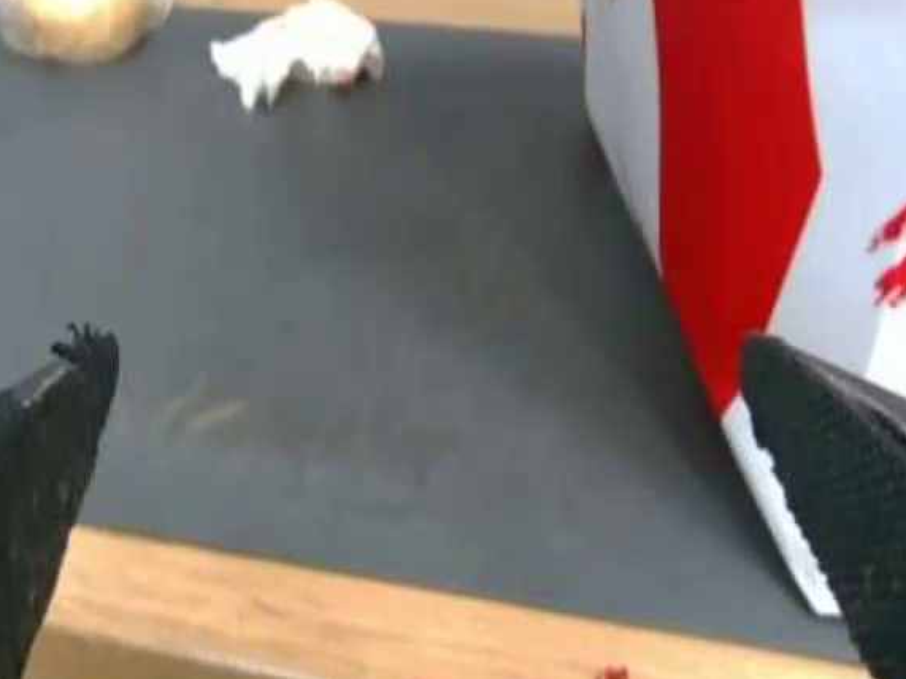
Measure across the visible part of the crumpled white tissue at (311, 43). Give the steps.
Actual size ≈ 10.2 cm
Endpoints: (215, 69), (374, 27)
Size in the image = √((374 − 215)² + (69 − 27)²) = 164 px
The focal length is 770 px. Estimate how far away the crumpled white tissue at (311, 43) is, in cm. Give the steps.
Distance = focal length × actual size ÷ size in the image = 770 × 10.2 ÷ 164 = 47.9 cm
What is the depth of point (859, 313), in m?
0.18
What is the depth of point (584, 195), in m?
0.37
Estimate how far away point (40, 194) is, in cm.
37.9
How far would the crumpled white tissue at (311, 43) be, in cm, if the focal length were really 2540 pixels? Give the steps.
Distance = focal length × actual size ÷ size in the image = 2540 × 10.2 ÷ 164 = 158.0 cm
